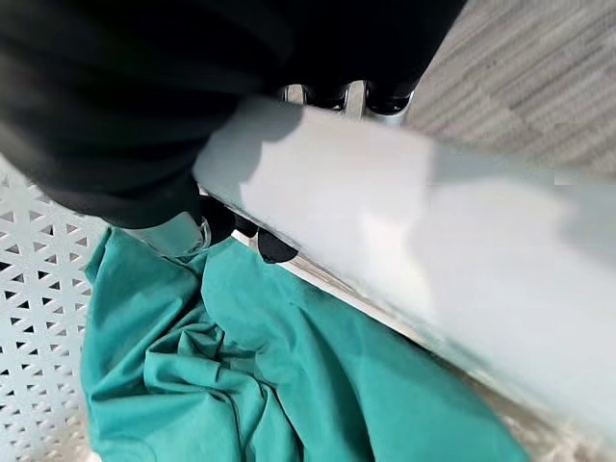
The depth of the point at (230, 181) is 0.074 m.
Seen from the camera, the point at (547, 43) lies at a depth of 0.713 m.
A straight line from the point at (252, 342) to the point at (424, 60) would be 0.140 m long.
